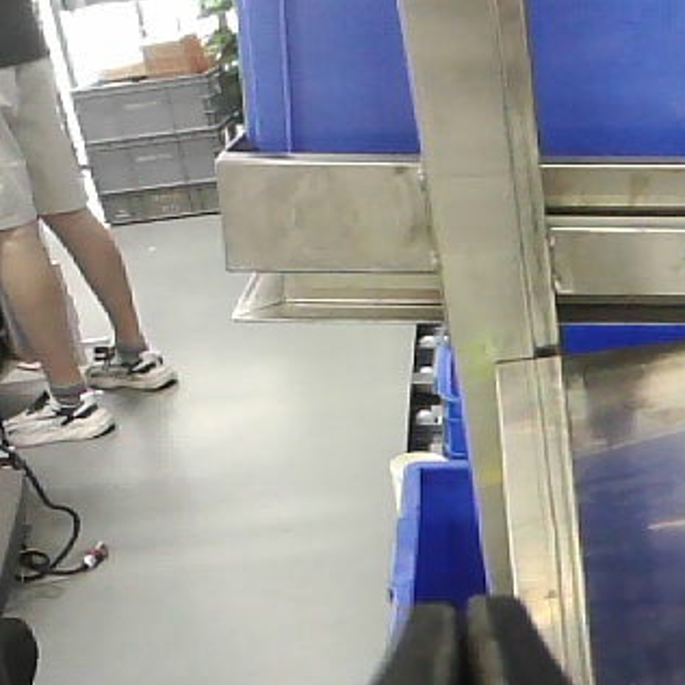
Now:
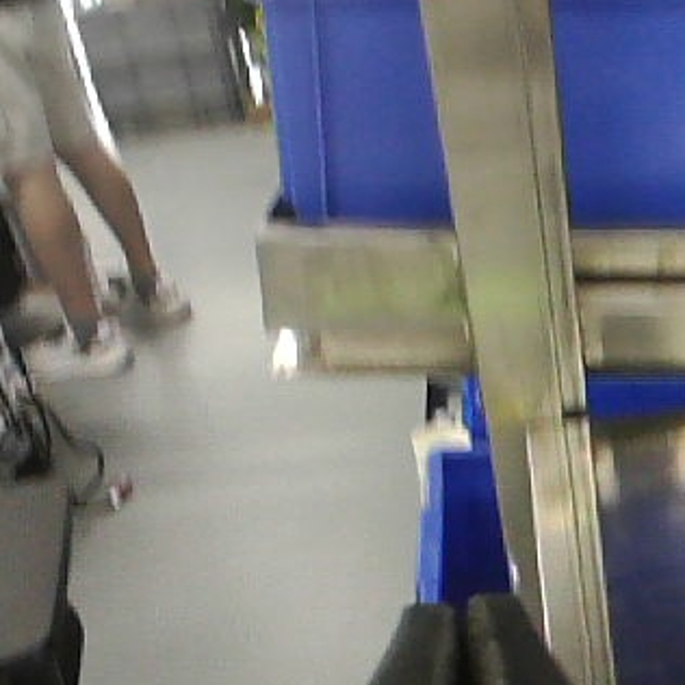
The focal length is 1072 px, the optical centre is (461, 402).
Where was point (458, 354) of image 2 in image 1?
[426, 295]
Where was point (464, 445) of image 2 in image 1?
[443, 463]
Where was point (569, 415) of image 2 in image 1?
[540, 351]
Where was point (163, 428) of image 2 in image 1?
[143, 489]
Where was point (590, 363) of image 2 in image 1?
[562, 294]
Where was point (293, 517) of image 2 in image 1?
[273, 572]
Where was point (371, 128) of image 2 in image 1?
[337, 67]
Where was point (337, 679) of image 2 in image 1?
out of view
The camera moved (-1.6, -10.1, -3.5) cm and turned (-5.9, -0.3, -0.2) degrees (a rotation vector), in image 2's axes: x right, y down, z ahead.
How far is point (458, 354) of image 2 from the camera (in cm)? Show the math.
Same point in image 1: (426, 295)
Lens distortion: small
Without the rotation = (426, 295) rotated by (5.9, 0.3, 0.2) degrees = (432, 182)
Parallax in y = 182 - 354 = -172 px
Pixels from centre = 182 - 402 = -220 px
Depth = (focal length · move down - pixels from centre · move ahead) / parallax = (1072 · (-10.1) - (-220) · (-3.5)) / (-172) = (-10827.2 - 770) / (-172) = -11597.2 / (-172) = 67.4 cm
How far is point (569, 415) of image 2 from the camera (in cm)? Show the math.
Same point in image 1: (540, 351)
Lens distortion: small
Without the rotation = (540, 351) rotated by (5.9, 0.3, 0.2) degrees = (547, 240)
Parallax in y = 240 - 415 = -175 px
Pixels from centre = 240 - 402 = -162 px
Depth = (focal length · move down - pixels from centre · move ahead) / parallax = (1072 · (-10.1) - (-162) · (-3.5)) / (-175) = (-10827.2 - 567) / (-175) = -11394.2 / (-175) = 65.1 cm
